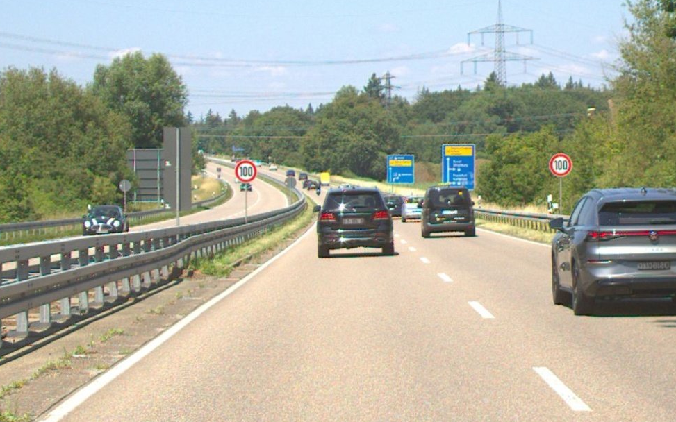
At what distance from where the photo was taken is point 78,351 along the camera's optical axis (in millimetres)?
22841

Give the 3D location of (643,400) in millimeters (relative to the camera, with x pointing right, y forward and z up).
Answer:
(2236, 17364, -1375)

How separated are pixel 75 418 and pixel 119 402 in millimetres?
1366

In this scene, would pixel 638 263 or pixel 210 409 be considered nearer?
pixel 210 409

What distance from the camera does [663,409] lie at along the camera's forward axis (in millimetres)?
16667

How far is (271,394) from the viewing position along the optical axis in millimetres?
18026

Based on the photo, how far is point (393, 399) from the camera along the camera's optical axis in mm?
17483

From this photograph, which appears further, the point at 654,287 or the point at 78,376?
the point at 654,287

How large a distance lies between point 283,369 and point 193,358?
5.01ft

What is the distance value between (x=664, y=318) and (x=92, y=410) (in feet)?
40.1

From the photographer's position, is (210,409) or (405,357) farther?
(405,357)

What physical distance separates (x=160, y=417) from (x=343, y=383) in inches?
124

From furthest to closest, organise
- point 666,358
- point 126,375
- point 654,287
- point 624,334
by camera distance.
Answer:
1. point 654,287
2. point 624,334
3. point 666,358
4. point 126,375

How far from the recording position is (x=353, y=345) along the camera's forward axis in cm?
2360

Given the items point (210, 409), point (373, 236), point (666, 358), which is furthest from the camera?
point (373, 236)

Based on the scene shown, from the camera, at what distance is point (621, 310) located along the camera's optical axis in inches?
1093

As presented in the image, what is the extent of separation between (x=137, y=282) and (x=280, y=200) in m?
41.5

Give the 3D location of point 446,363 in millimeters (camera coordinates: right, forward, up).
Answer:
(964, 21100, -1341)

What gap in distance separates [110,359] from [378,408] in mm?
5607

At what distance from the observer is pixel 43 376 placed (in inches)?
768

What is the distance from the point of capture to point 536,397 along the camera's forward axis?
17.6 m

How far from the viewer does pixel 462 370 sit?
66.3 ft

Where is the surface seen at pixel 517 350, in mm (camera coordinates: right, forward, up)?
(1706, 22620, -1316)
